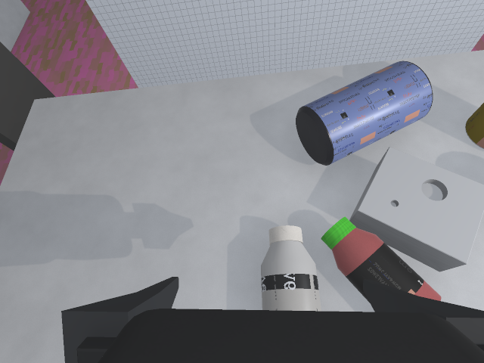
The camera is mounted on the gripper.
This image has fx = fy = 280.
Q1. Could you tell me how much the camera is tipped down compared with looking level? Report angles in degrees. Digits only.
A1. 63

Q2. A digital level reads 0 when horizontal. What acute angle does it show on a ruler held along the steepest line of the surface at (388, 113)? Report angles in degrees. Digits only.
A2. 48

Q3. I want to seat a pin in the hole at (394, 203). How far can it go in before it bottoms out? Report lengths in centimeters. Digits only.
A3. 0.5

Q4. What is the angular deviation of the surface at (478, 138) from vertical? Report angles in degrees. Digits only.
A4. 0

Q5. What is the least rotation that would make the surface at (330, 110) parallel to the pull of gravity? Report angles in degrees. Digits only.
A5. 89

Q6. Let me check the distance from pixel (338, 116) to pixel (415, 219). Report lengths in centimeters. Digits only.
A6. 11.0

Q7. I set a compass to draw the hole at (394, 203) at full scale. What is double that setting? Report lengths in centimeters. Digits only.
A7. 0.6

